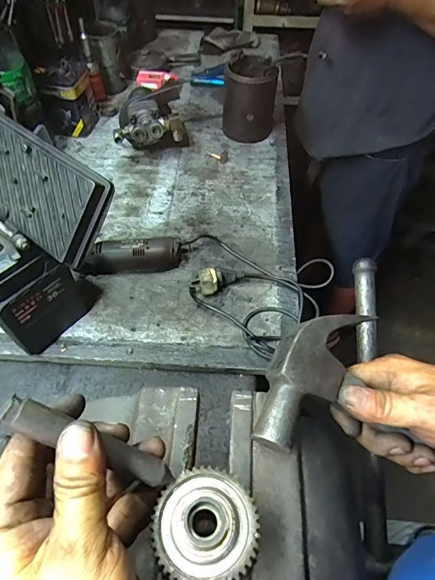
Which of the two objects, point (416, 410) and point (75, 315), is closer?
point (416, 410)

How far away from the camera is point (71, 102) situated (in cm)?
83.9

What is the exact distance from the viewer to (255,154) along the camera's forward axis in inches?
34.96

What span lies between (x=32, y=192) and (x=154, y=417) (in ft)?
0.960

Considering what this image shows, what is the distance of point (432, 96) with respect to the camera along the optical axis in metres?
0.806

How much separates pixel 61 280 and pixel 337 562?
17.59 inches

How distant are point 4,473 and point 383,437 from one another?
259 mm

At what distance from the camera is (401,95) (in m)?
0.815

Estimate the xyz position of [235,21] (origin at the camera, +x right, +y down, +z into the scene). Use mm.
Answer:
(82, -1208, 1800)

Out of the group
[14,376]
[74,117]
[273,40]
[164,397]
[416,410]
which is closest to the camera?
[416,410]

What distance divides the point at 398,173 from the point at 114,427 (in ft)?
3.037

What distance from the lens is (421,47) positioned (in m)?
0.721

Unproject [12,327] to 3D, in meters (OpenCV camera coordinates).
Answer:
(-0.265, 0.048, 0.517)

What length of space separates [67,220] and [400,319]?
1.535 m

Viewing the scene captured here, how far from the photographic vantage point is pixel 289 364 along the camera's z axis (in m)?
0.281

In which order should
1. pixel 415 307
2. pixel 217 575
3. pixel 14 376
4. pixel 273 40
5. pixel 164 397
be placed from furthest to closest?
pixel 415 307 → pixel 273 40 → pixel 14 376 → pixel 164 397 → pixel 217 575

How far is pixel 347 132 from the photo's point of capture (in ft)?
2.922

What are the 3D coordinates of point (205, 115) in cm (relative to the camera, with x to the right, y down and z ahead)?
(-3.0, -42.6, 97.7)

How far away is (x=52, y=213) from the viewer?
427mm

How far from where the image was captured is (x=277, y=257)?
28.11 inches

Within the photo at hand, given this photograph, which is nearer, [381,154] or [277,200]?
[277,200]

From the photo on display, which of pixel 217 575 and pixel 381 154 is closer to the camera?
pixel 217 575

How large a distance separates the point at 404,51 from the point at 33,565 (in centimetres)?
89.7
